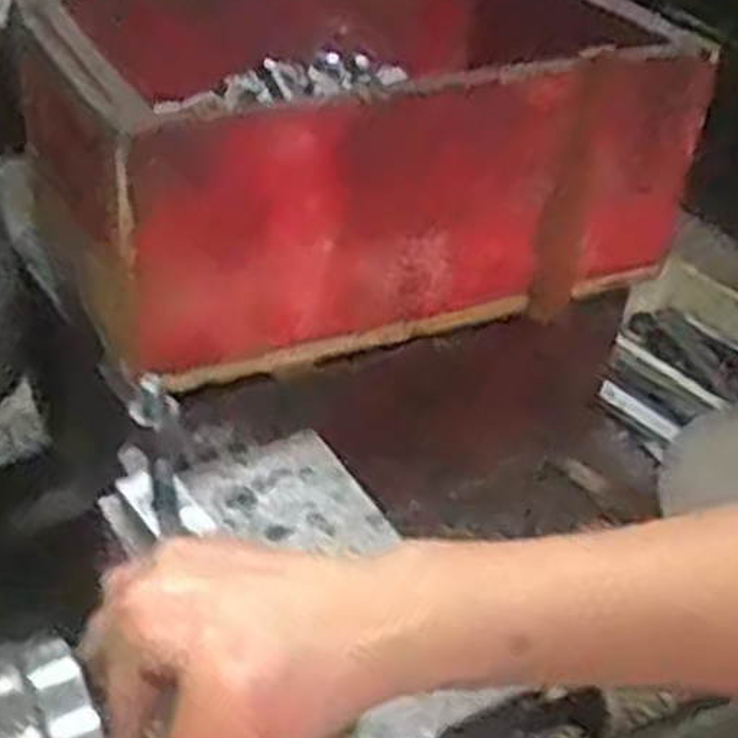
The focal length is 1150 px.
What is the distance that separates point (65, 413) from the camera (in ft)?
2.820

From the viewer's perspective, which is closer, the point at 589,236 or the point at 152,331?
the point at 152,331

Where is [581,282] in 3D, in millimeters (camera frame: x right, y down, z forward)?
(133, -54, 730)

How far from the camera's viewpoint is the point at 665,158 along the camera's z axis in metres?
0.694

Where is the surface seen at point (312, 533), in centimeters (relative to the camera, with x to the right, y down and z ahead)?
(-2.5, 7.4, 51.5)

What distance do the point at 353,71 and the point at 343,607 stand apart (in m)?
0.525

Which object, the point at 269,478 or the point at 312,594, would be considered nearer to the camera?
the point at 312,594

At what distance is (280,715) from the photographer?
34.7cm

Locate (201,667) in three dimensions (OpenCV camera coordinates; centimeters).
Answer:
(-5.2, 9.2, 34.9)

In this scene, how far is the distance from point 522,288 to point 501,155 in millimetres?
99

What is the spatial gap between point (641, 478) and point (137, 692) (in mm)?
581

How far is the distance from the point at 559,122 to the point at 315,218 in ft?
0.500

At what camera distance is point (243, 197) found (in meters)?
0.561

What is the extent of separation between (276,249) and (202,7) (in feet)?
0.924

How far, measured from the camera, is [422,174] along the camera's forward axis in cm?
62.5

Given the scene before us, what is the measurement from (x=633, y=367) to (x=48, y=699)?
64.5 centimetres

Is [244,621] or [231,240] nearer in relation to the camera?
[244,621]

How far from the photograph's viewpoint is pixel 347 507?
530 mm

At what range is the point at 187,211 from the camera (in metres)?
0.554

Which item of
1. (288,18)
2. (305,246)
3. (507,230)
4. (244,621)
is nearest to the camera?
(244,621)

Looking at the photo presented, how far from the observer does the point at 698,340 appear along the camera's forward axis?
940mm

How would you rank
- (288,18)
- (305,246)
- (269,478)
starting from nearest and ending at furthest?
(269,478), (305,246), (288,18)

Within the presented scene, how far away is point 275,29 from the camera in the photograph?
811 millimetres
